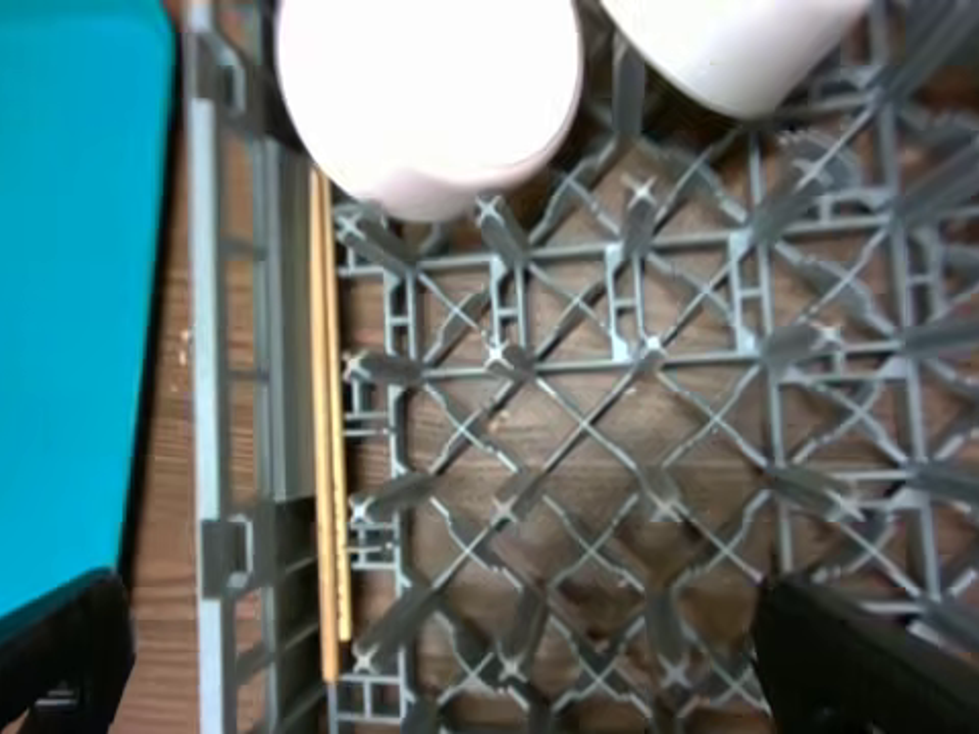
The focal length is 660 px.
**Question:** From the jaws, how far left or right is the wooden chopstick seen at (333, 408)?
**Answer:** Left: 5.3 cm

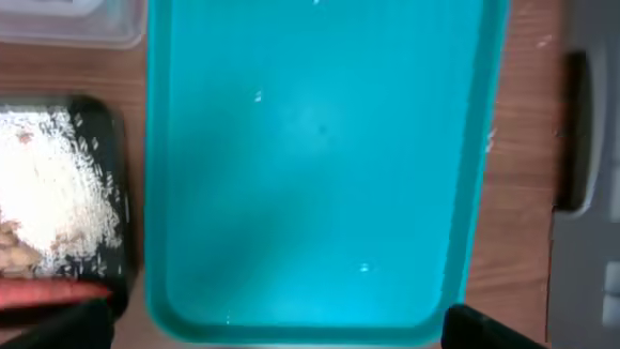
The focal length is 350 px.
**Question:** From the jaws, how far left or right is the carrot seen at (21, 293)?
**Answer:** Left: 21.9 cm

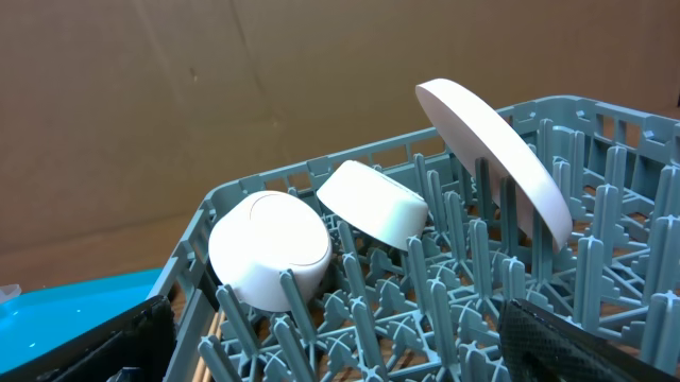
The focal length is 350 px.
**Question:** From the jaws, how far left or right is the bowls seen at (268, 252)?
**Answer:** Left: 5.9 cm

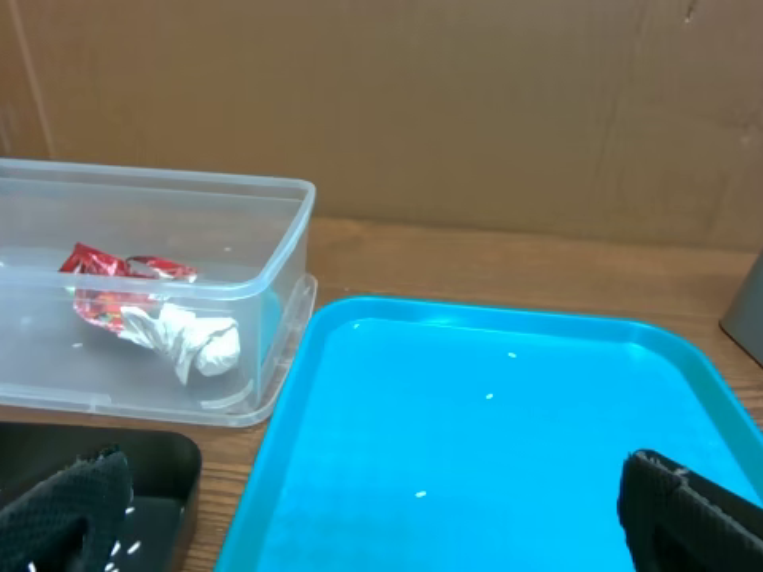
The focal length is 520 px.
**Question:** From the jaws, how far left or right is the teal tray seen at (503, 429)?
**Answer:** Right: 8.2 cm

